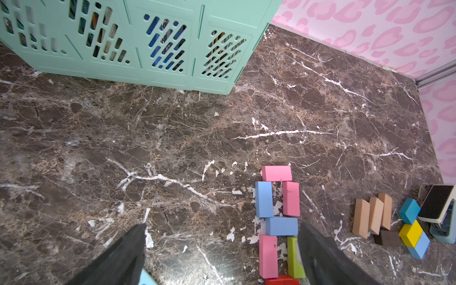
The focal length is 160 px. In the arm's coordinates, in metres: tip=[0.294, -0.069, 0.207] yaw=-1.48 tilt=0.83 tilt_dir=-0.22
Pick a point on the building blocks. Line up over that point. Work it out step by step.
Building blocks: pixel (281, 225)
Spot straight below the gripper: (186, 209)
Error right in the picture ≈ 0.171 m
Error up in the picture ≈ -0.029 m
Picture right, in the arm's axes = (cos(yaw), sin(yaw)) = (cos(-1.48), sin(-1.48)) = (0.091, -0.996)
Picture up, in the arm's axes = (-sin(yaw), cos(yaw)) = (0.996, 0.091)
Move = error right × picture right + error up × picture up = 0.171 × (0.091, -0.996) + (-0.029) × (0.996, 0.091) = (-0.013, -0.173) m
Goal = tip + move = (0.294, -0.069) + (-0.013, -0.173) = (0.281, -0.242) m
Length of the move = √((-0.013)² + (-0.173)²) = 0.173 m
Lined up before the move (within 0.02 m)? 0.173 ≥ 0.02, so no
